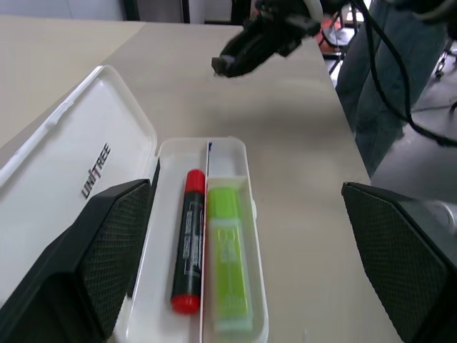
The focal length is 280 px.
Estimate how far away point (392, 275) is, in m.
0.072
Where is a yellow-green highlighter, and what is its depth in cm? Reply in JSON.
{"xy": [230, 304], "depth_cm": 17.7}
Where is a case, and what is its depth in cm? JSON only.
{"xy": [45, 191], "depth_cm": 15.4}
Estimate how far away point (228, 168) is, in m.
0.271
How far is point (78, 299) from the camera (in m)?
0.059
